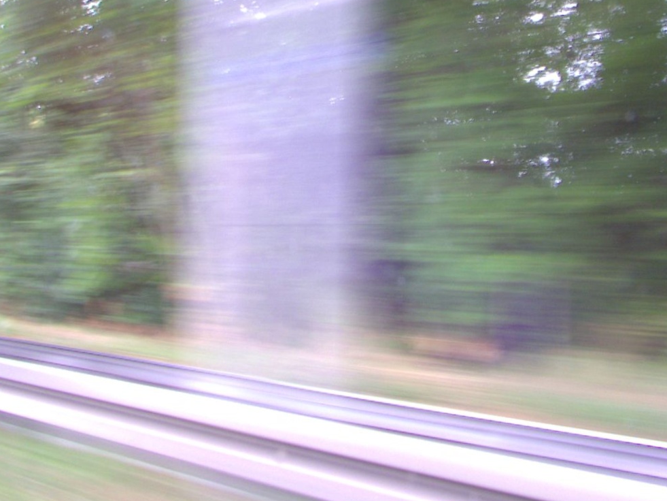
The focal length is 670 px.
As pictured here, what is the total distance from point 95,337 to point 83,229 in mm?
2208

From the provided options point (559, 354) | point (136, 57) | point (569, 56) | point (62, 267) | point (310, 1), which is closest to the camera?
point (310, 1)

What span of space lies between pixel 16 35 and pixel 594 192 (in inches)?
272

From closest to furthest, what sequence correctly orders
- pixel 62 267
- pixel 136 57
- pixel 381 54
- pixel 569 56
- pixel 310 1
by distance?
pixel 310 1
pixel 381 54
pixel 136 57
pixel 569 56
pixel 62 267

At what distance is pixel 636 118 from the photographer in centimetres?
875

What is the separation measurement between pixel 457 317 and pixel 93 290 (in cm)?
696

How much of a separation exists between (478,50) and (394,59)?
804mm

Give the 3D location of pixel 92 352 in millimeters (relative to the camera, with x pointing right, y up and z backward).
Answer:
(-2640, -1077, -7659)

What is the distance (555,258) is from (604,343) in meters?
1.08

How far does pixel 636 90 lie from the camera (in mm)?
8646

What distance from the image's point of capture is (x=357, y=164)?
21.4 metres

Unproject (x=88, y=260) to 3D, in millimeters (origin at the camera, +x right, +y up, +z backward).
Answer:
(-3642, -131, -10323)

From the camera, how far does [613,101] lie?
8.63 m

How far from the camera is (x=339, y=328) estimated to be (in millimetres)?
7093

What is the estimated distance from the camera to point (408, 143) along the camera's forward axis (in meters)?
9.20

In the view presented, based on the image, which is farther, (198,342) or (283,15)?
(198,342)

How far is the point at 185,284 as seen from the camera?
972 cm

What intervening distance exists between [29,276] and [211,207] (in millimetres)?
5425

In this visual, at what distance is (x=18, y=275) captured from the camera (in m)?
12.4

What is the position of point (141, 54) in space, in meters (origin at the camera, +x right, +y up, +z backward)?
(-2.17, 2.14, -7.67)

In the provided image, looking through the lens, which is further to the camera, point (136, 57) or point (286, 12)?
point (136, 57)

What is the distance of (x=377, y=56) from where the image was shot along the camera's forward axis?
6477mm

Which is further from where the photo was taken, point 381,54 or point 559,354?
point 559,354
